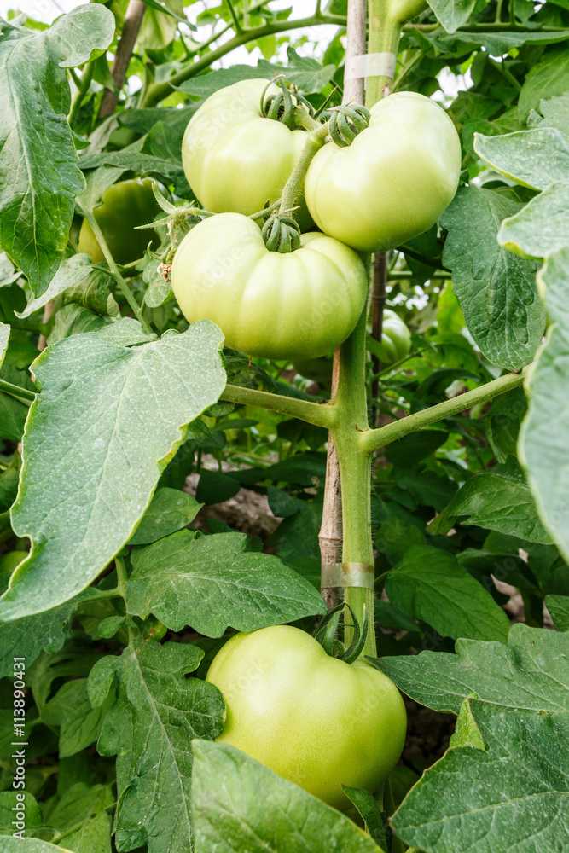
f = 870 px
<question>Next: overall length of the green tomato at pixel (309, 712). Measure in mm. Reply in plain English.</question>
<answer>Roughly 78 mm at its longest.</answer>
<question>Now find how far the thick green stem at pixel (354, 468) is from the tomato cluster at pixel (335, 200). Measure in mm. Reply in plain English.</question>
<answer>I'd say 115 mm.</answer>
<question>Check whether the width of the tomato cluster is under 200 mm. Reply YES or NO.</question>
<answer>YES</answer>
